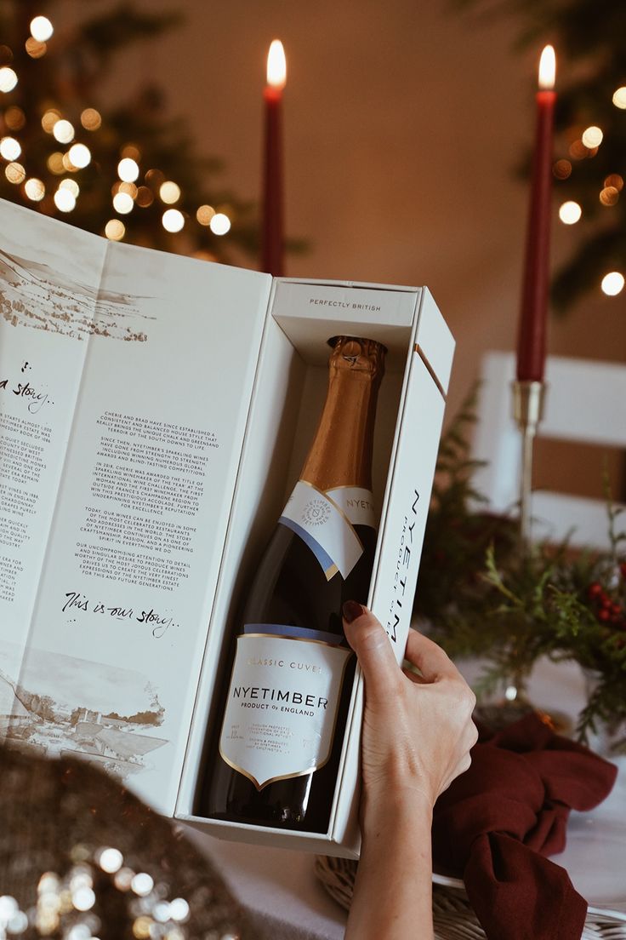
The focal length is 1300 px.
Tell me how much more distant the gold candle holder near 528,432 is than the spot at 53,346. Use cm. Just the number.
26.2
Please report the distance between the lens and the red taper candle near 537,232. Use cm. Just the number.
101.3
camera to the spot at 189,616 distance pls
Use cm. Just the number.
75.6
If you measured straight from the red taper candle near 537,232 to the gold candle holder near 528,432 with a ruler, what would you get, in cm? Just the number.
15.5
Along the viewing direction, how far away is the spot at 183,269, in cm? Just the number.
79.0
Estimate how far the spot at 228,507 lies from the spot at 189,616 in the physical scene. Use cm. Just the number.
6.8
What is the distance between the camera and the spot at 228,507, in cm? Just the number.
77.1
